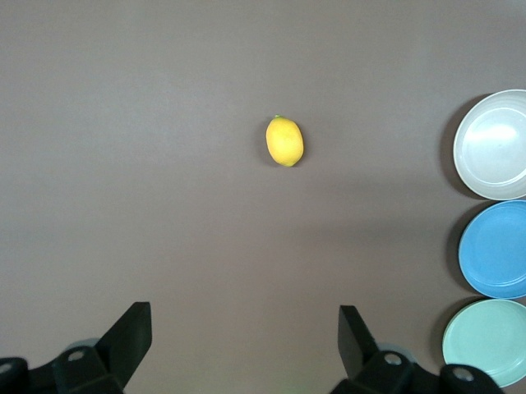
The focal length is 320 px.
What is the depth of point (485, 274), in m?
0.623
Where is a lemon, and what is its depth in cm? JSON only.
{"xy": [283, 135], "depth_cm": 54.5}
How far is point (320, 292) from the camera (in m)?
0.648
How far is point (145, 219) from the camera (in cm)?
62.9
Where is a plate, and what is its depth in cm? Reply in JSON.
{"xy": [490, 139], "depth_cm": 58.4}
